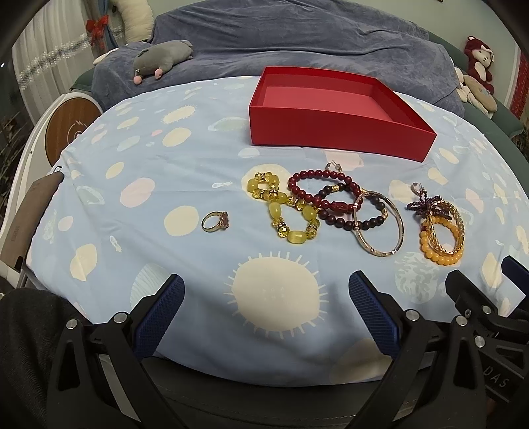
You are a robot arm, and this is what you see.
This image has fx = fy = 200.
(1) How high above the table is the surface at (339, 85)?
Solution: 0.016 m
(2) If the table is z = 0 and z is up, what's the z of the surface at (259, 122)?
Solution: 0.032 m
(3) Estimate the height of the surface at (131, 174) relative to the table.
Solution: 0.000 m
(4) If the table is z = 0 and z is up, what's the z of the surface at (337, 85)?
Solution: 0.015 m
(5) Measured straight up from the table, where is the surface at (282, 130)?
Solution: 0.021 m
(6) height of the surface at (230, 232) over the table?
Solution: 0.000 m
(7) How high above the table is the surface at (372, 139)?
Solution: 0.022 m
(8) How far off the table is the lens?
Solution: 0.138 m
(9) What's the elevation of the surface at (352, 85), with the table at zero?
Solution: 0.021 m
